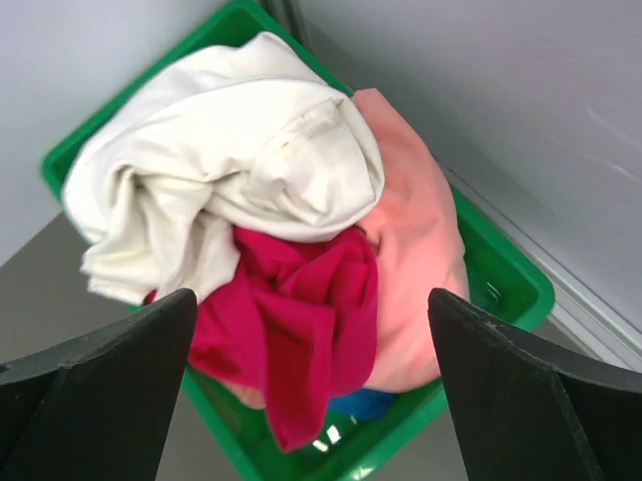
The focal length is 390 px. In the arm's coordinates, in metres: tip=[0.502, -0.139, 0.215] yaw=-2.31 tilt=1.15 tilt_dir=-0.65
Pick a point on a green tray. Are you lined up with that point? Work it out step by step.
Green tray: pixel (507, 281)
Where the gripper would land if lowered vertically: (337, 315)
Gap right in the picture ≈ 0.114 m
Gap up in the picture ≈ 0.029 m
Picture right, in the arm's axes = (cos(yaw), sin(yaw)) = (cos(-2.31), sin(-2.31)) = (-0.674, -0.739)
Picture up, in the arm's axes = (-sin(yaw), cos(yaw)) = (0.739, -0.674)
Move = gap right × picture right + gap up × picture up = 0.114 × (-0.674, -0.739) + 0.029 × (0.739, -0.674) = (-0.055, -0.104) m
Target = tip + move = (0.502, -0.139) + (-0.055, -0.104) = (0.447, -0.243) m
Distance to move = √((-0.055)² + (-0.104)²) = 0.118 m
Lined up (within 0.02 m)? 0.118 ≥ 0.02, so no
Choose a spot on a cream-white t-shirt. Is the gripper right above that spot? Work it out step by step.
Cream-white t-shirt: pixel (222, 170)
Where the gripper would land if lowered vertically: (337, 315)
Gap right in the picture ≈ -0.068 m
Gap up in the picture ≈ 0.085 m
Picture right, in the arm's axes = (cos(yaw), sin(yaw)) = (cos(-2.31), sin(-2.31)) = (-0.674, -0.739)
Picture up, in the arm's axes = (-sin(yaw), cos(yaw)) = (0.739, -0.674)
Move = gap right × picture right + gap up × picture up = -0.068 × (-0.674, -0.739) + 0.085 × (0.739, -0.674) = (0.109, -0.007) m
Target = tip + move = (0.502, -0.139) + (0.109, -0.007) = (0.611, -0.146) m
Distance to move = √(0.109² + (-0.007)²) = 0.109 m
Lined up (within 0.02 m)? 0.109 ≥ 0.02, so no
